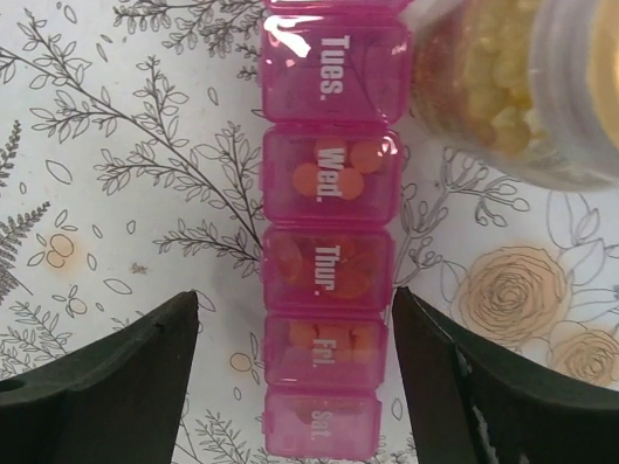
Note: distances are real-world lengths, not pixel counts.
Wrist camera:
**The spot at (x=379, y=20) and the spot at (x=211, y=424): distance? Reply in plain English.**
approx 15.8 cm

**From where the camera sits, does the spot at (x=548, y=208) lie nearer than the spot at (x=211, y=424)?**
yes

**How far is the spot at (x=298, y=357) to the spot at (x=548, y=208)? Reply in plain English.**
Estimated: 9.6 cm.

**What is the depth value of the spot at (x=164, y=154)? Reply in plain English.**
Around 15.3 cm.

